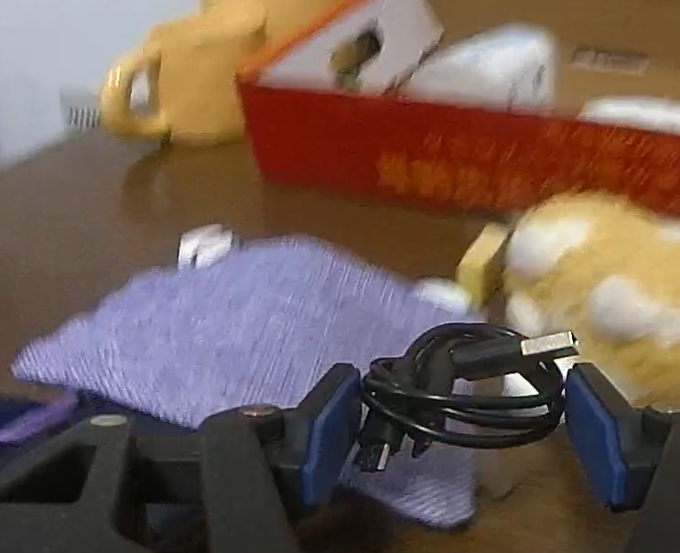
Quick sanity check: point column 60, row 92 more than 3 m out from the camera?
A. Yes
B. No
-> B. No
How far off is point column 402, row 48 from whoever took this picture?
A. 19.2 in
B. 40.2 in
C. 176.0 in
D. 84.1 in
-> A. 19.2 in
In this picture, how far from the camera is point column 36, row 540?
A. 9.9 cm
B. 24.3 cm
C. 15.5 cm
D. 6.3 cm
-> D. 6.3 cm
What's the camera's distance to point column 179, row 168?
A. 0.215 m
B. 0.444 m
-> B. 0.444 m
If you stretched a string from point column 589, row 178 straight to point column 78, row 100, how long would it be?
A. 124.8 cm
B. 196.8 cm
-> A. 124.8 cm
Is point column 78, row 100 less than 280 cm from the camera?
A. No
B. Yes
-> B. Yes
